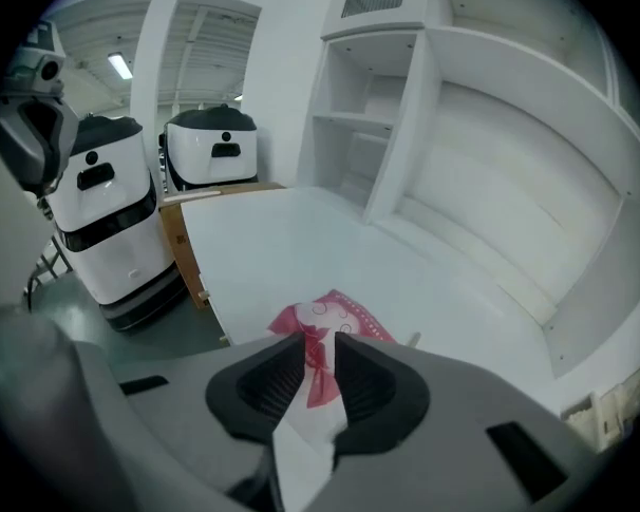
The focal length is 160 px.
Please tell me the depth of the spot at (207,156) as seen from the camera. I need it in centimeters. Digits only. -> 64.4
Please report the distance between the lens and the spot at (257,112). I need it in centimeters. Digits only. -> 92.8
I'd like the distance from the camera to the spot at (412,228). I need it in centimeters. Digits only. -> 45.9
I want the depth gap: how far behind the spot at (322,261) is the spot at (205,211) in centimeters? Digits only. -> 4.6
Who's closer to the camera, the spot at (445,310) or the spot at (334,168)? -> spot at (445,310)
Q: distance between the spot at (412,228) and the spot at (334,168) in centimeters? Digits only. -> 36.9
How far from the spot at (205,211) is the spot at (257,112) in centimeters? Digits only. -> 121.5
